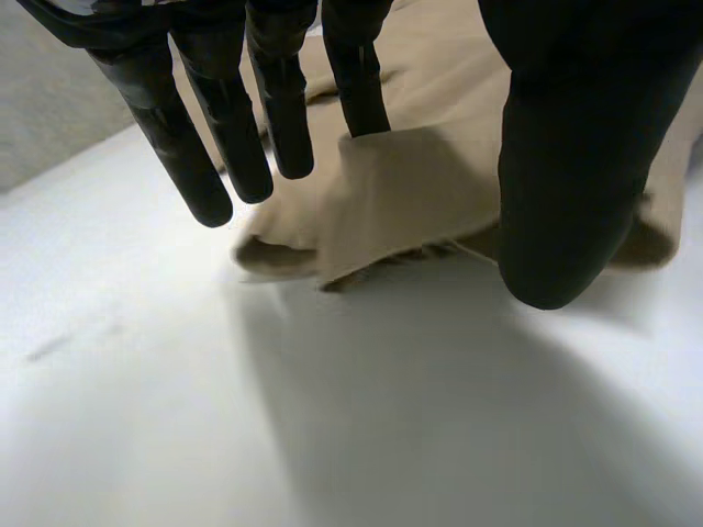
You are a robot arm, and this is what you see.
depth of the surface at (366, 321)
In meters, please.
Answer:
Close to 0.167 m.
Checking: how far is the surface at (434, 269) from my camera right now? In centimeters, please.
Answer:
Looks like 17.4 cm.
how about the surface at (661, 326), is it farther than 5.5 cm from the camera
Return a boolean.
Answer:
True
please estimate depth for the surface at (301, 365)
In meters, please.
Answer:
0.163 m.
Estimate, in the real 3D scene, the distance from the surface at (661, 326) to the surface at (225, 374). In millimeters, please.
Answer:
My estimate is 153 mm.
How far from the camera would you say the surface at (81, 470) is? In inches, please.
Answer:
Close to 6.5 in.
